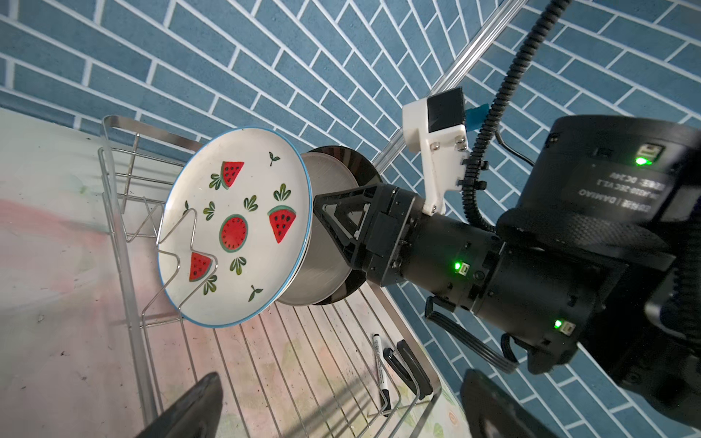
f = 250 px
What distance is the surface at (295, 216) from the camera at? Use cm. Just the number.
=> 24.7
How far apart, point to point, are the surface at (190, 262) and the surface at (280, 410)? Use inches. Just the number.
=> 7.6
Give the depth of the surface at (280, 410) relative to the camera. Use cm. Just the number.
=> 28.9
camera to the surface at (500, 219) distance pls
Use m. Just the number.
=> 0.156
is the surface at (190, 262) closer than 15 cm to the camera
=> nope
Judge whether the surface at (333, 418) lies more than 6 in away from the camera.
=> yep
